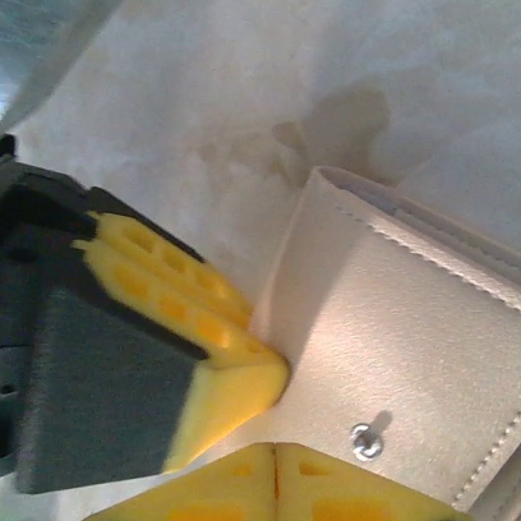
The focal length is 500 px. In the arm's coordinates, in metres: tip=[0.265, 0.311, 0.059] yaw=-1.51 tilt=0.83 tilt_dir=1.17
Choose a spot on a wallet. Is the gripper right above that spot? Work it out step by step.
Wallet: pixel (452, 360)
Where the gripper would land: (380, 414)
Gap right in the image ~ 0.018 m
Gap up in the image ~ 0.017 m
Image right, in the arm's axes = (cos(yaw), sin(yaw)) = (cos(-1.51), sin(-1.51)) = (0.061, -0.998)
Image up, in the arm's axes = (-sin(yaw), cos(yaw)) = (0.998, 0.061)
Move = gap right * image right + gap up * image up = 0.018 * (0.061, -0.998) + 0.017 * (0.998, 0.061) = (0.018, -0.017) m
Target = tip + move = (0.265, 0.311) + (0.018, -0.017) = (0.283, 0.294) m
Distance to move = sqrt(0.018**2 + (-0.017)**2) = 0.025 m
Lined up (within 0.02 m)? 0.025 >= 0.02, so no
